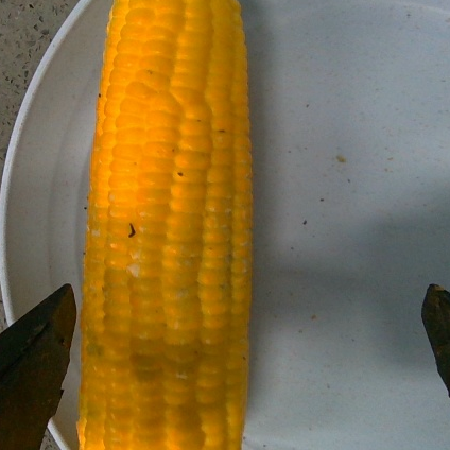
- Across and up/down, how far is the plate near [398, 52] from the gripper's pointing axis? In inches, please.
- 2.1 inches right, 1.7 inches up
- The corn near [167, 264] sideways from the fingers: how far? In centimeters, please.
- 1.7 centimeters left
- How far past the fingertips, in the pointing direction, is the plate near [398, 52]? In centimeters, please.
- approx. 6.2 centimeters
